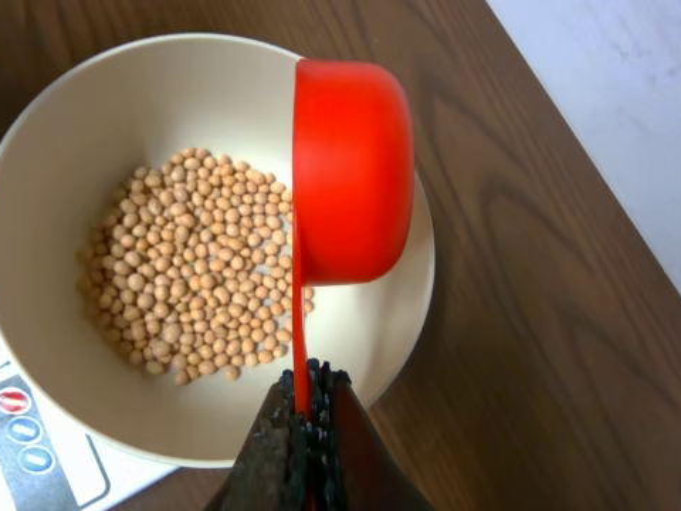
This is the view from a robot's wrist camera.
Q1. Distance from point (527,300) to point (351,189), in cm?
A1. 26.4 centimeters

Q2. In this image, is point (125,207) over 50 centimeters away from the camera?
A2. no

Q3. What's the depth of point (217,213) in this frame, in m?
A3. 0.225 meters

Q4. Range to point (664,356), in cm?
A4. 35.7 centimeters

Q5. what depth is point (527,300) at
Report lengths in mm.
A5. 329 millimeters

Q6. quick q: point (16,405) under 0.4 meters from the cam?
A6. yes

